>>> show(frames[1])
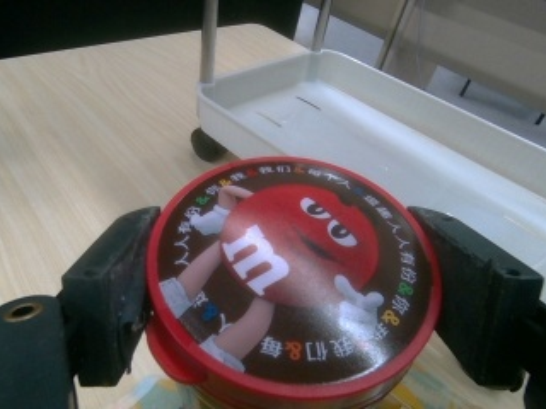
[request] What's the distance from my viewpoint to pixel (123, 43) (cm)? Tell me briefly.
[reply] Its depth is about 53.8 cm.
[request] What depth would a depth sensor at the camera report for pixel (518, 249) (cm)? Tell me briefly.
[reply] 29.9 cm or so.
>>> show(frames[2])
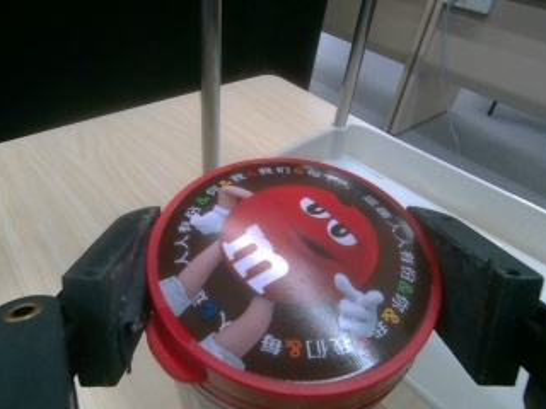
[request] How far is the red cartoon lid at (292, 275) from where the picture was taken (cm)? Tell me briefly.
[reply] I'd estimate 8.0 cm.
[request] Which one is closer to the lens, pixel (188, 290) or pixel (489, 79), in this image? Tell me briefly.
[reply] That's pixel (188, 290).
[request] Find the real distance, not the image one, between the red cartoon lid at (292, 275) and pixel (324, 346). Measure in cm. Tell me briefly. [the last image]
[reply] Straight line: 1.6 cm.
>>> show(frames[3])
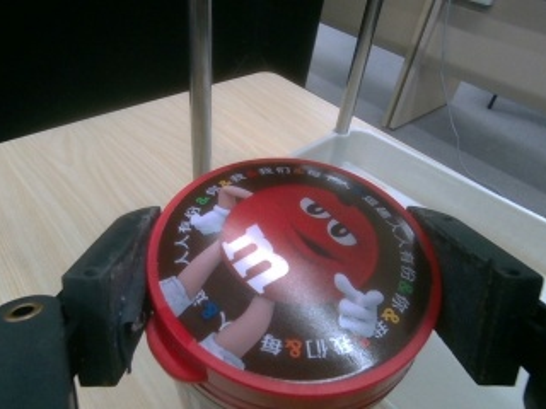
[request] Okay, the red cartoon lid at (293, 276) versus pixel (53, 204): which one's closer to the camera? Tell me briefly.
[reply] The nearer one is the red cartoon lid at (293, 276).
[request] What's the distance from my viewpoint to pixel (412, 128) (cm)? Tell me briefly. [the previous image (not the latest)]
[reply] Approximately 200.5 cm.
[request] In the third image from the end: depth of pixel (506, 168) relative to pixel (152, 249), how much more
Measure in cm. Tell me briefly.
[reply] About 28.9 cm further away.
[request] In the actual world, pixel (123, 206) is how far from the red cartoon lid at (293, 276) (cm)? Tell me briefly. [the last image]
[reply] Close to 30.8 cm.
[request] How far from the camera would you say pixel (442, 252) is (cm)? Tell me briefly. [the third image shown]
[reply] About 8.6 cm from the camera.
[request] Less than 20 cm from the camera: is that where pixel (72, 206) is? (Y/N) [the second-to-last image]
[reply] N
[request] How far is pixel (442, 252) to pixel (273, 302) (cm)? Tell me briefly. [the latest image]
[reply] Best guess: 4.1 cm.
